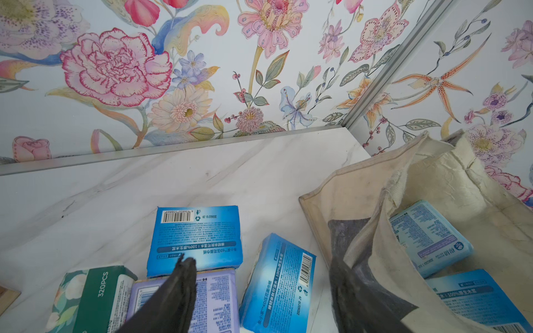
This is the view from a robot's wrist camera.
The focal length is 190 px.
Prompt: Viewed in portrait after an anticlockwise quarter-turn, does the blue-and-white tissue pack located at column 435, row 245 lie toward the bottom or top?
Response: top

Prompt: If you cut out the blue-and-white tissue pack located at column 435, row 245 and the blue tissue pack located at column 198, row 232 and pasted them in a row keeping their left-to-right order, which would be leftmost, the blue-and-white tissue pack located at column 435, row 245 or the blue tissue pack located at column 198, row 232?
Response: the blue tissue pack

